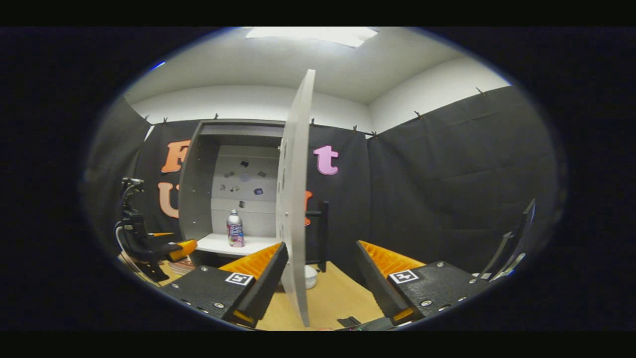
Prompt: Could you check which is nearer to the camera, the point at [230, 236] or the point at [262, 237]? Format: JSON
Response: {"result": "point at [230, 236]"}

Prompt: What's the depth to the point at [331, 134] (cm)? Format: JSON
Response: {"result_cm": 131.2}

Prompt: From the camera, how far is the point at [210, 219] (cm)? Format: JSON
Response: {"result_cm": 72.3}

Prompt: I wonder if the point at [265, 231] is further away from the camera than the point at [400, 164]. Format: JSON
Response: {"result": false}

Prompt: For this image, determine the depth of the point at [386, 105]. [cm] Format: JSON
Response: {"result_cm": 139.3}

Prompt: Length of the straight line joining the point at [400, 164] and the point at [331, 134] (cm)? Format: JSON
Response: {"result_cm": 64.7}

